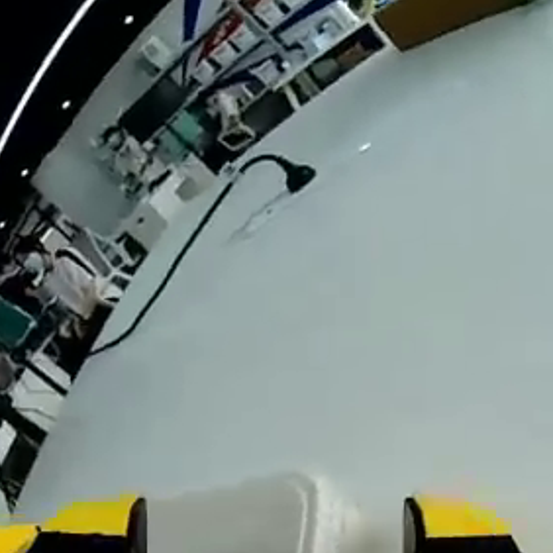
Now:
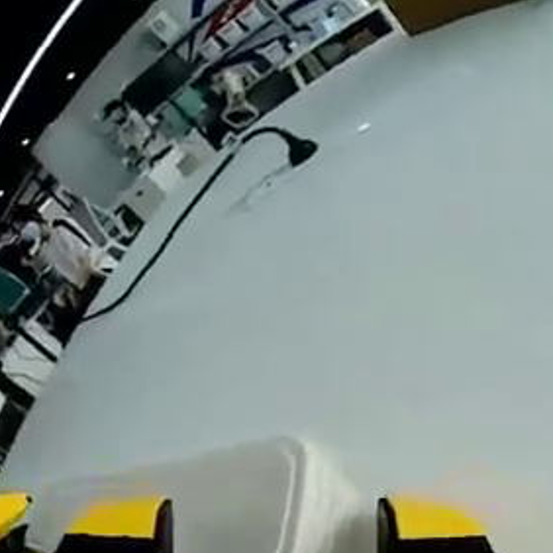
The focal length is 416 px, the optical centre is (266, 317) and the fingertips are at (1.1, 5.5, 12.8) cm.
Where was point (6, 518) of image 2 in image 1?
[16, 547]
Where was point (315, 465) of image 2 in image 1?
[326, 500]
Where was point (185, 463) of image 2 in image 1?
[198, 495]
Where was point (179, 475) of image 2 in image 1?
[199, 507]
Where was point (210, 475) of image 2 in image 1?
[229, 506]
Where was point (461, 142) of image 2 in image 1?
[458, 159]
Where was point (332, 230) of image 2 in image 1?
[335, 255]
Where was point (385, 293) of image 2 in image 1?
[389, 315]
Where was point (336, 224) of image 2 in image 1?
[339, 249]
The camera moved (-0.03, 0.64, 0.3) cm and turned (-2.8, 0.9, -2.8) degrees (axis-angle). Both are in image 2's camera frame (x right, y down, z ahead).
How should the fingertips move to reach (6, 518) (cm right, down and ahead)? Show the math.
Match in image 1: (16, 547)
Lens distortion: too large to triangulate
Depth ≈ 17.7 cm
Right of the camera ≈ -14.4 cm
Down from the camera ≈ 11.2 cm
From the fingertips = (right, down, depth) − fingertips = (-14.4, 11.2, 17.7) − (1.1, 5.5, 12.8) = (-15.5, 5.7, 4.9) cm
Would the fingertips close on that exact spot? no
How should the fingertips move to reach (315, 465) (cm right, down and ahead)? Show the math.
Match in image 1: (326, 500)
Lens distortion: too large to triangulate
Depth ≈ 11.5 cm
Right of the camera ≈ 1.4 cm
Down from the camera ≈ 4.3 cm
From the fingertips = (right, down, depth) − fingertips = (1.4, 4.3, 11.5) − (1.1, 5.5, 12.8) = (0.3, -1.2, -1.3) cm
Would the fingertips close on that exact spot? maybe
